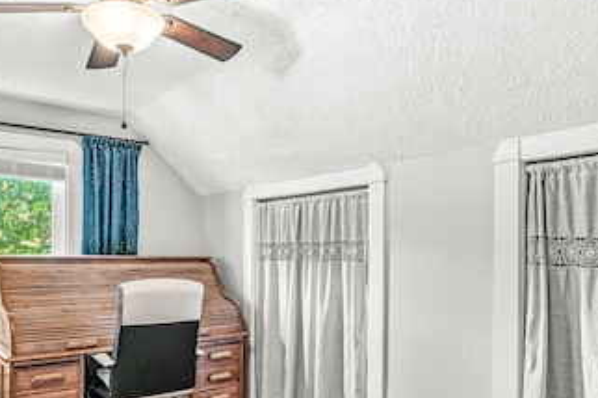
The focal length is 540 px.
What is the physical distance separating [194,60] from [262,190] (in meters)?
1.15

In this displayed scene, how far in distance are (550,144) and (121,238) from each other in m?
3.03

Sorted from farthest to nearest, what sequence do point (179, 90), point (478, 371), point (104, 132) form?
point (104, 132), point (179, 90), point (478, 371)

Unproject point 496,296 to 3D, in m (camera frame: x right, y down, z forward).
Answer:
(0.90, 0.45, 2.50)

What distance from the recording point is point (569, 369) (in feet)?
7.54

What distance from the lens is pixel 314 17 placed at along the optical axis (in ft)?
8.10

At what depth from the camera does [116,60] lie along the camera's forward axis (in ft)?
7.74

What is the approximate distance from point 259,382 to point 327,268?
1062mm

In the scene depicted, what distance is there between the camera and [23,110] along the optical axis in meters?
3.85

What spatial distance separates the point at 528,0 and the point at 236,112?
6.10 feet

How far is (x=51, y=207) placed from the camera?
3.96 m

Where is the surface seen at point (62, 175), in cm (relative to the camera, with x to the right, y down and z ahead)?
(-176, -16, 399)

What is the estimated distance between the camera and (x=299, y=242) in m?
3.69

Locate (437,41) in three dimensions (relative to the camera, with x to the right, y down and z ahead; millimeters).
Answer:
(550, -618, 2322)

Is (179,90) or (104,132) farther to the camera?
(104,132)

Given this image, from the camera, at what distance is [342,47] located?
2.59 metres

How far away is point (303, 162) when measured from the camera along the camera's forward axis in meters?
3.53

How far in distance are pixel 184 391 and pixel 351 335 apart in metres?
1.08

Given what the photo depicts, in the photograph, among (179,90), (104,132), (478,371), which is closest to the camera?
(478,371)

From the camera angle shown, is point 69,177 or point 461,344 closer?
point 461,344

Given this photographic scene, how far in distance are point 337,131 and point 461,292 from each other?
1113mm

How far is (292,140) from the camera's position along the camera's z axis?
11.1 ft

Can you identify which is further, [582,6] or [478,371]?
[478,371]
